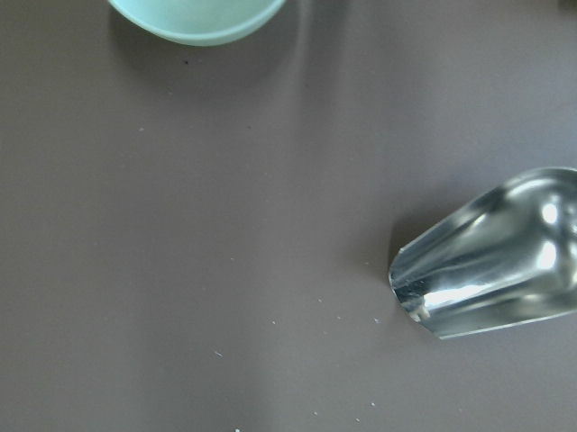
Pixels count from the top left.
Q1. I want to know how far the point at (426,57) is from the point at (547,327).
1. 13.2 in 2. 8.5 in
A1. 2.

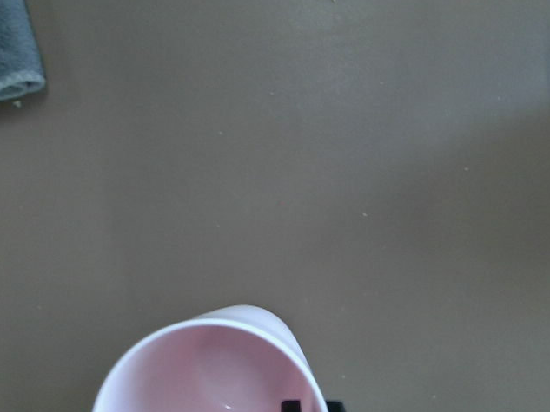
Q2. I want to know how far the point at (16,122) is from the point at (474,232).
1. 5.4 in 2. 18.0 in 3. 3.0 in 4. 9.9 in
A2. 4.

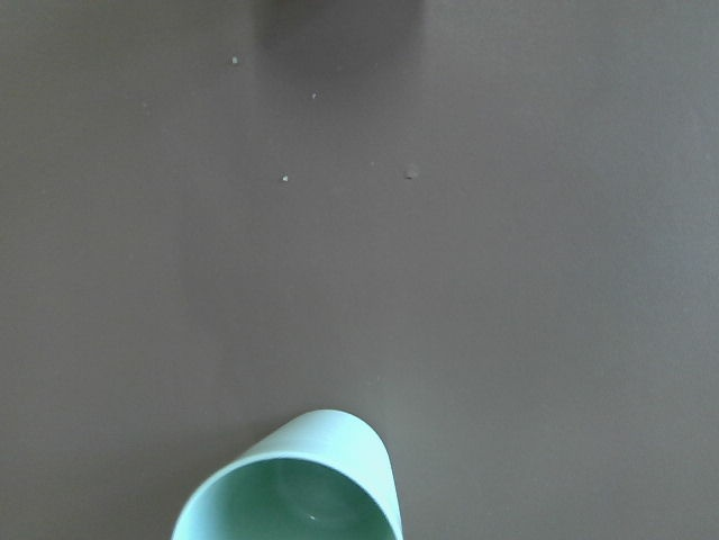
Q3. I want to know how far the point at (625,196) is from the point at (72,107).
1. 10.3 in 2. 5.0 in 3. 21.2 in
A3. 1.

